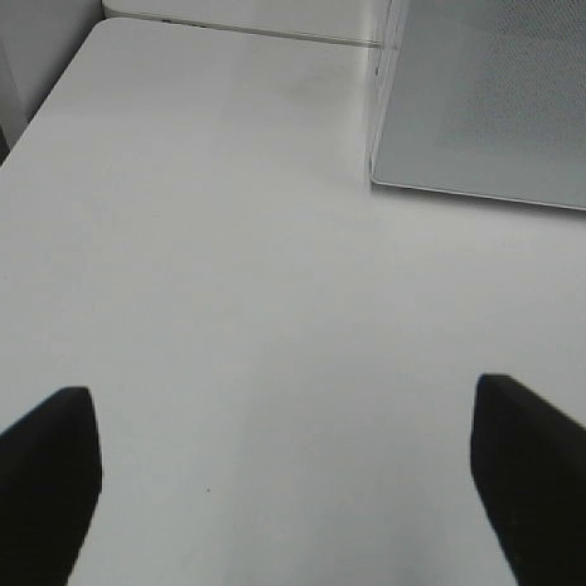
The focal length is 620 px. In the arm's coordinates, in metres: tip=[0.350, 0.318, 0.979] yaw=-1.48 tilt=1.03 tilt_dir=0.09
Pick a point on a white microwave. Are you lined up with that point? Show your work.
White microwave: pixel (533, 102)
Going straight down, the gripper lands: below the picture
Offset right in the picture ≈ 0.179 m
Offset up in the picture ≈ 0.323 m
Picture right, in the arm's axes = (cos(yaw), sin(yaw)) = (cos(-1.48), sin(-1.48)) = (0.091, -0.996)
Picture up, in the arm's axes = (-sin(yaw), cos(yaw)) = (0.996, 0.091)
Move = offset right × picture right + offset up × picture up = 0.179 × (0.091, -0.996) + 0.323 × (0.996, 0.091) = (0.338, -0.149) m
Target = tip + move = (0.350, 0.318) + (0.338, -0.149) = (0.688, 0.169) m
Distance to move = √(0.338² + (-0.149)²) = 0.369 m
Lined up (within 0.02 m)? 0.369 ≥ 0.02, so no
